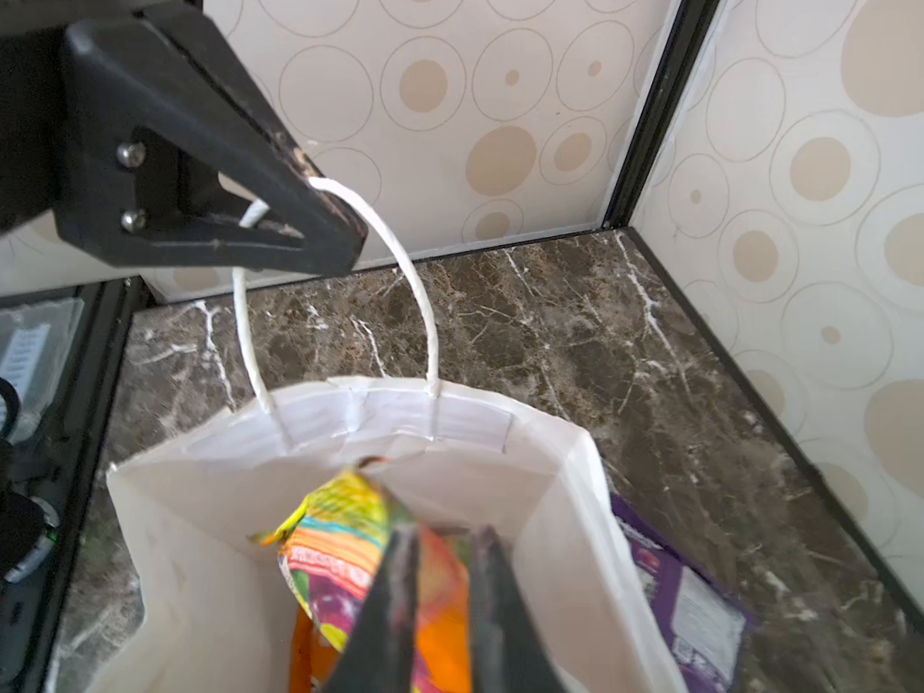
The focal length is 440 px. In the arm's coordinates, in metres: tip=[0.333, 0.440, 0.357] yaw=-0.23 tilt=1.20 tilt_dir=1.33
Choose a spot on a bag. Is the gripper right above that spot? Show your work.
Bag: at (231, 484)
Where the gripper would land: (418, 676)
Error right in the image ≈ -0.099 m
Error up in the image ≈ 0.059 m
Image right, in the arm's axes = (cos(yaw), sin(yaw)) = (cos(-0.23), sin(-0.23)) = (0.974, -0.228)
Image up, in the arm's axes = (-sin(yaw), cos(yaw)) = (0.228, 0.974)
Move = error right × image right + error up × image up = -0.099 × (0.974, -0.228) + 0.059 × (0.228, 0.974) = (-0.083, 0.080) m
Goal = tip + move = (0.333, 0.440) + (-0.083, 0.080) = (0.250, 0.520) m
Length of the move = √((-0.083)² + 0.080²) = 0.115 m
Lined up (within 0.02 m)? 0.115 ≥ 0.02, so no
